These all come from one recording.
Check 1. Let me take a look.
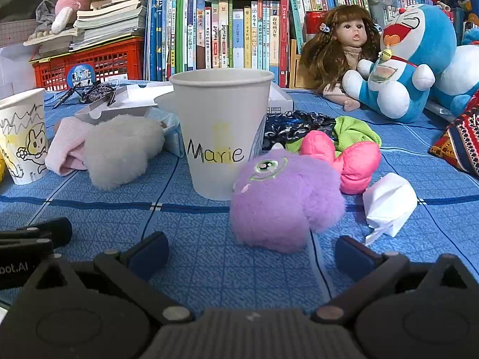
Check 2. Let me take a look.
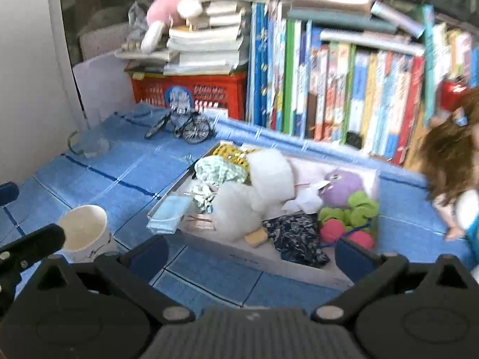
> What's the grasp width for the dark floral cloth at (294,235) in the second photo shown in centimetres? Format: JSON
{"answer_cm": 5.5}
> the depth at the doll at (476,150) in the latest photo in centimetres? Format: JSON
{"answer_cm": 30.4}
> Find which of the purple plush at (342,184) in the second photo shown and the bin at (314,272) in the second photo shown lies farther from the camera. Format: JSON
{"answer": "purple plush"}
